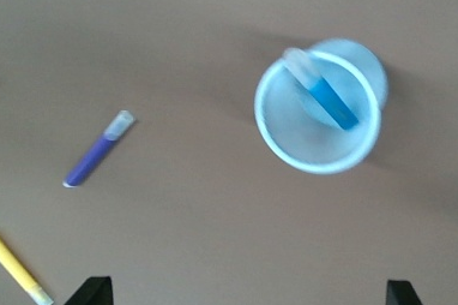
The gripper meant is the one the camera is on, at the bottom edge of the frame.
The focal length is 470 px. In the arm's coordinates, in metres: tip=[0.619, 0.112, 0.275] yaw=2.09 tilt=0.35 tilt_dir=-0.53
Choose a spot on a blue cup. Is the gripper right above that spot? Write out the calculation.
Blue cup: pixel (318, 121)
Going straight down, the gripper lands at: (361, 105)
Gap right in the image: about -0.039 m
Gap up in the image: about -0.018 m
Image right, in the arm's axes = (cos(yaw), sin(yaw)) = (cos(2.09), sin(2.09)) = (-0.496, 0.868)
Image up, in the arm's axes = (-sin(yaw), cos(yaw)) = (-0.868, -0.496)
Move = gap right * image right + gap up * image up = -0.039 * (-0.496, 0.868) + (-0.018) * (-0.868, -0.496) = (0.035, -0.025) m
Goal = tip + move = (0.619, 0.112) + (0.035, -0.025) = (0.654, 0.087) m
Distance to move = sqrt(0.035^2 + (-0.025)^2) = 0.043 m
Lined up (within 0.02 m)? 0.043 >= 0.02, so no
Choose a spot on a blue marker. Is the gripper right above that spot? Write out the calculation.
Blue marker: pixel (326, 97)
Going straight down, the gripper lands at: (361, 105)
Gap right in the image: about -0.018 m
Gap up in the image: about 0.021 m
Image right, in the arm's axes = (cos(yaw), sin(yaw)) = (cos(2.09), sin(2.09)) = (-0.496, 0.868)
Image up, in the arm's axes = (-sin(yaw), cos(yaw)) = (-0.868, -0.496)
Move = gap right * image right + gap up * image up = -0.018 * (-0.496, 0.868) + 0.021 * (-0.868, -0.496) = (-0.009, -0.026) m
Goal = tip + move = (0.619, 0.112) + (-0.009, -0.026) = (0.610, 0.086) m
Distance to move = sqrt((-0.009)^2 + (-0.026)^2) = 0.028 m
Lined up (within 0.02 m)? 0.028 >= 0.02, so no
